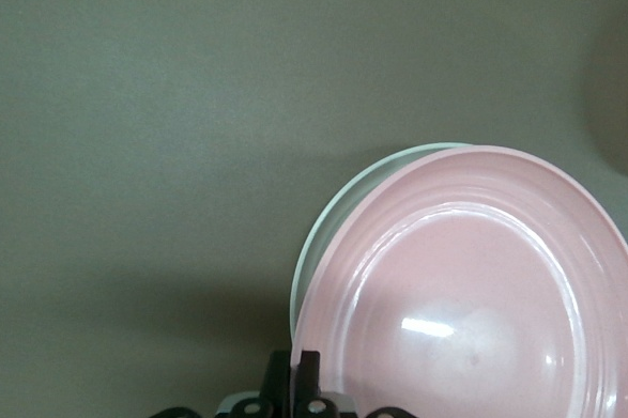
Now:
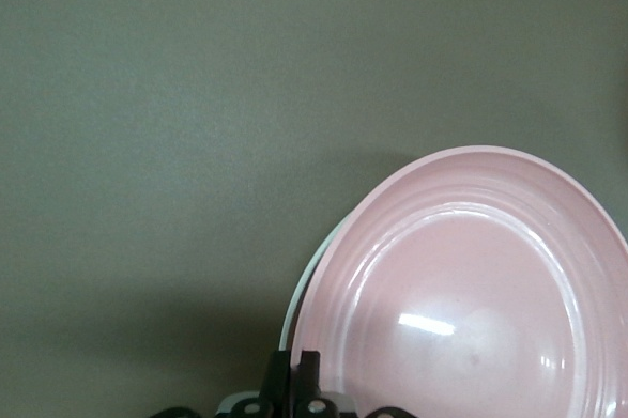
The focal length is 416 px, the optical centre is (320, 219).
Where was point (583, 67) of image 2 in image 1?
[548, 56]
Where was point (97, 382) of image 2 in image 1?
[142, 326]
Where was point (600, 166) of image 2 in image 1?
[562, 142]
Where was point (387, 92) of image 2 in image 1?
[377, 81]
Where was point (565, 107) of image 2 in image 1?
[532, 91]
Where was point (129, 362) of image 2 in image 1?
[168, 311]
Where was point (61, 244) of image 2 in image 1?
[108, 214]
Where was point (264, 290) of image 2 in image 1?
[276, 250]
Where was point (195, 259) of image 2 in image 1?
[218, 225]
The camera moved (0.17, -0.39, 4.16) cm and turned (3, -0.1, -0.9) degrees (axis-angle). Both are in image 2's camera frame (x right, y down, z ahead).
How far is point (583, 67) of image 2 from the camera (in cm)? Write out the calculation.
Match in image 1: (548, 56)
Lens distortion: small
Without the rotation = (548, 56) rotated by (-3, 0.1, 0.9) degrees = (547, 84)
Parallax in x = 547 - 583 = -36 px
Pixels from centre = 547 - 320 = 227 px
Depth = (focal length * move right - pixels from centre * move ahead) / parallax = (416 * 0.17 - 227 * 4.16) / (-36) = (70.72 - 944.32) / (-36) = -873.6 / (-36) = 24.3 cm
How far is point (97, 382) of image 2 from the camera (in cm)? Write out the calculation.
Match in image 1: (142, 326)
Lens distortion: small
Without the rotation = (142, 326) rotated by (-3, 0.1, 0.9) degrees = (138, 347)
Parallax in x = 138 - 97 = 41 px
Pixels from centre = 138 - 320 = -182 px
Depth = (focal length * move right - pixels from centre * move ahead) / parallax = (416 * 0.17 - (-182) * 4.16) / 41 = (70.72 - (-757.12)) / 41 = 827.84 / 41 = 20.2 cm
